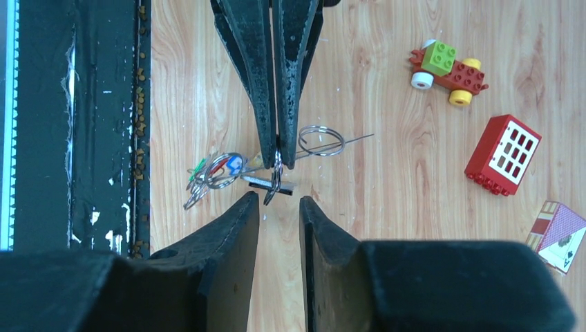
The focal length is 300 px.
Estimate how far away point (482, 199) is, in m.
0.438
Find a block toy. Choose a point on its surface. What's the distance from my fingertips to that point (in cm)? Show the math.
Where the fingertips would meet: pixel (278, 200), depth ≈ 14.9 cm
Block toy: pixel (503, 153), depth ≈ 40.6 cm
Forward = object depth - fingertip depth = 40.6 - 14.9 = 25.7 cm
Right of the fingertips ≈ 30.1 cm
Down from the fingertips ≈ -3.2 cm
Total distance = √(forward² + right² + down²) = √(25.7² + 30.1² + (-3.2)²) = 39.7 cm
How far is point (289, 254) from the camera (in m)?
0.382
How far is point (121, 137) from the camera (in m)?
0.346
